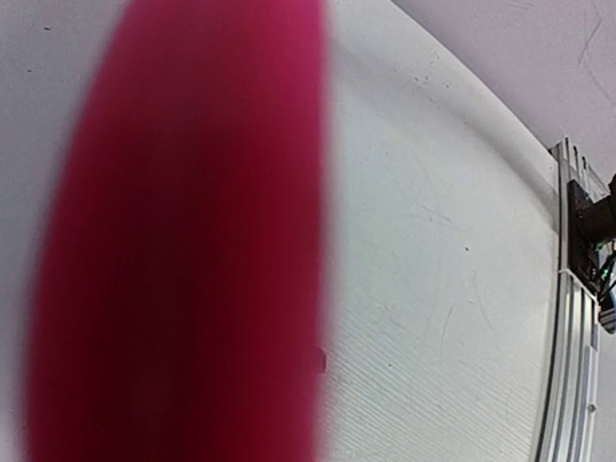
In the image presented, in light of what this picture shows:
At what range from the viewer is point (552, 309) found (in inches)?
19.84

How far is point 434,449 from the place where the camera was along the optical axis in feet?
1.08

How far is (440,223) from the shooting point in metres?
0.45

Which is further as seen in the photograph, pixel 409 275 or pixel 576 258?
pixel 576 258

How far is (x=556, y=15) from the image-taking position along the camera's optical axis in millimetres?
579

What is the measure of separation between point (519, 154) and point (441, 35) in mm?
233

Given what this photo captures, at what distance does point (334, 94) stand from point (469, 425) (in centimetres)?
34.7

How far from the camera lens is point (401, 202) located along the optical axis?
0.44 metres

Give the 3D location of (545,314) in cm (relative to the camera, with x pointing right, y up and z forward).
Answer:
(28.6, -9.8, 49.0)

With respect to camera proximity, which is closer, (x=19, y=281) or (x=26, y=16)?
(x=19, y=281)

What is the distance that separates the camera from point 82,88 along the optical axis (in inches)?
12.32

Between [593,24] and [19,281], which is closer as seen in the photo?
[19,281]

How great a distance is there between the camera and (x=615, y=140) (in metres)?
0.67

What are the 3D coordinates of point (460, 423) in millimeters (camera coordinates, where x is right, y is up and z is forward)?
(133, -165, 354)

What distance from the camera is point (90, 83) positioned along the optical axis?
0.32 m

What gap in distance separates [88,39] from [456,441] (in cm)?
46.5

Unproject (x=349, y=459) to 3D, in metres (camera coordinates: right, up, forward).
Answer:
(0.031, -0.160, 0.291)

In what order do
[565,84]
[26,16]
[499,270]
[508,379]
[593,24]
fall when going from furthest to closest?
[565,84]
[593,24]
[499,270]
[508,379]
[26,16]

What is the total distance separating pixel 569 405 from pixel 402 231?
0.28 meters

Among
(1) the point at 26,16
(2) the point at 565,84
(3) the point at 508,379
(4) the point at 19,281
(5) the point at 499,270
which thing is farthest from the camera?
(2) the point at 565,84

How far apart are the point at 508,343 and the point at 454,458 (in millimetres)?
146

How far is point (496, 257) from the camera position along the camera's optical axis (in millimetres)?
481

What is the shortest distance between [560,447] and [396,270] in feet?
0.90
